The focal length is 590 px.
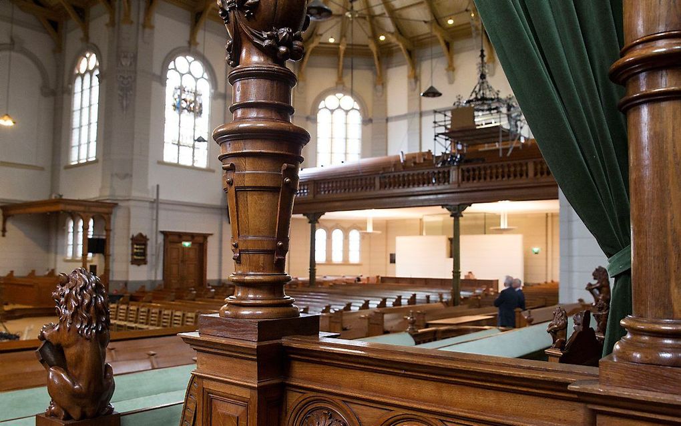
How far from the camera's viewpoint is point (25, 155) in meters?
17.8

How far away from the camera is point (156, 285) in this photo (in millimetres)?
16828

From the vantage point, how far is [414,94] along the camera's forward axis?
21.0 metres

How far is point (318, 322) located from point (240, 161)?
64cm

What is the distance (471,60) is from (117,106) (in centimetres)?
1142

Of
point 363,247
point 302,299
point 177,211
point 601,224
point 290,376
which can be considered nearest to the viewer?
point 601,224

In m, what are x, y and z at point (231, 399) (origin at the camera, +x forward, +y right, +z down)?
(1.97, -0.37, 0.62)

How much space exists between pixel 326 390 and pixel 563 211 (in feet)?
26.2

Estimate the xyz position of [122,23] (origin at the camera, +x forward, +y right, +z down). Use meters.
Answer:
(16.67, -6.17, -5.35)

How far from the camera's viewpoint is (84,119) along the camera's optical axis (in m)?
17.9

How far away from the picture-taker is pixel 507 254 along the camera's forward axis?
59.4 ft

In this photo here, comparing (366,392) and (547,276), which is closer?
(366,392)

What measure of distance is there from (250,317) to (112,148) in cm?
1604

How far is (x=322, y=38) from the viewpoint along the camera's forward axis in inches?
832

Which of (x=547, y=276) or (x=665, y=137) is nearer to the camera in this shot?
(x=665, y=137)

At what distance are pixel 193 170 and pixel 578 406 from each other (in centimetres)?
1767

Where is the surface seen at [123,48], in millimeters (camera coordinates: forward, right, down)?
(16719, -6146, -4669)

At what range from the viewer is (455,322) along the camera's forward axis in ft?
26.2

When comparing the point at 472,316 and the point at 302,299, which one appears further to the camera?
the point at 302,299

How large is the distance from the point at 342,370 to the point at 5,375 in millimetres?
3193

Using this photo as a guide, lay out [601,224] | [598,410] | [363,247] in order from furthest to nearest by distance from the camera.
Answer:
[363,247] > [601,224] > [598,410]

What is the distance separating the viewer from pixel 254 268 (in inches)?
79.1

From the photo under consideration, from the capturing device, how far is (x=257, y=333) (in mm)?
1918
